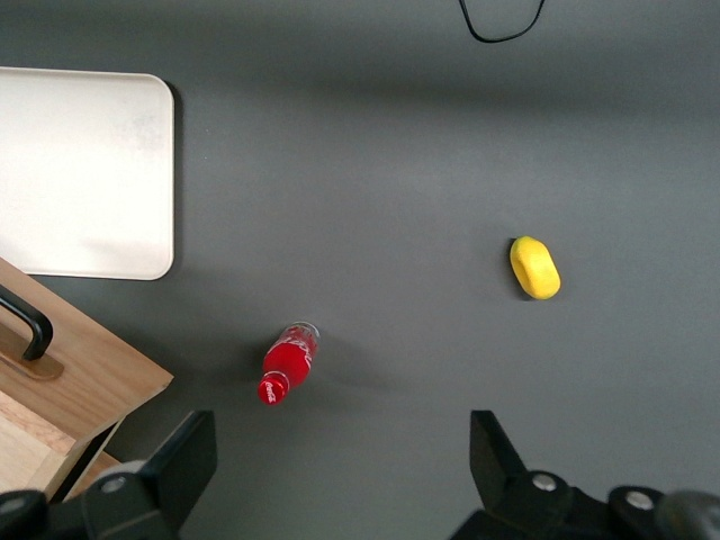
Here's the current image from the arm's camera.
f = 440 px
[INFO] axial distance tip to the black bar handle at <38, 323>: 17.3 cm
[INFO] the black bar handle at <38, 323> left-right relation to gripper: left
